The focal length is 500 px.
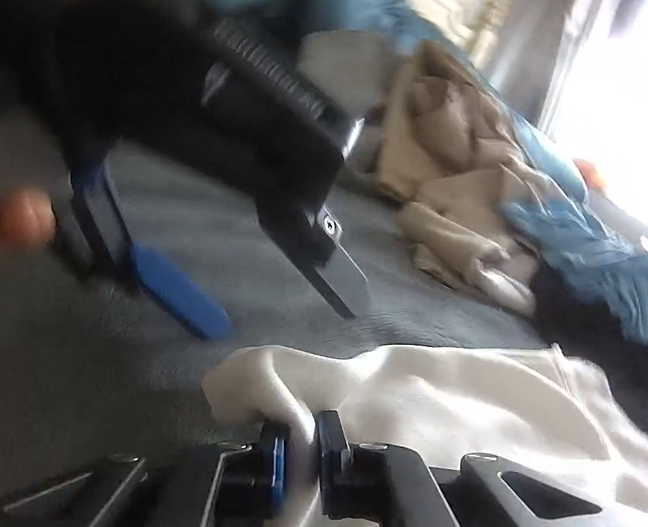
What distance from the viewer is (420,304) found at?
0.358 metres

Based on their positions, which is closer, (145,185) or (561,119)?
(145,185)

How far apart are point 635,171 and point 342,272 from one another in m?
2.849

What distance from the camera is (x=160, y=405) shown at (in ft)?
0.627

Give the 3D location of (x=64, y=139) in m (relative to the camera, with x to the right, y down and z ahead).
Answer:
(-0.084, -0.042, 0.145)

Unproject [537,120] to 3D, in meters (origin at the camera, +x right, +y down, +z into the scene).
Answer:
(0.941, -0.644, 2.010)

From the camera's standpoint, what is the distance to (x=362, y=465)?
0.097 metres

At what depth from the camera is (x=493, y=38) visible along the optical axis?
1.866 metres

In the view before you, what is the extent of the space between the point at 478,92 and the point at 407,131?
14.6 cm

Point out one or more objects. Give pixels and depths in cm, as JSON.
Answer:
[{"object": "white garment", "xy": [474, 401], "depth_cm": 21.6}, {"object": "grey bed cover", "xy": [61, 374], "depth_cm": 18.1}]

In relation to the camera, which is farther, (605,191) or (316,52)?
(605,191)

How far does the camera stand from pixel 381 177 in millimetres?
580

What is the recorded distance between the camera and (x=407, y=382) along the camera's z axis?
0.208 m

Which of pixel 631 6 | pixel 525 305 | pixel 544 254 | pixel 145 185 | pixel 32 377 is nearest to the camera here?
pixel 32 377

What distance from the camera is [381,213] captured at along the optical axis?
1.764 ft

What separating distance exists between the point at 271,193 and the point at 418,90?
21.41 inches

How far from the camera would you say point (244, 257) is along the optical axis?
320 millimetres

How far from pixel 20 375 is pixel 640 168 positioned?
9.757 feet
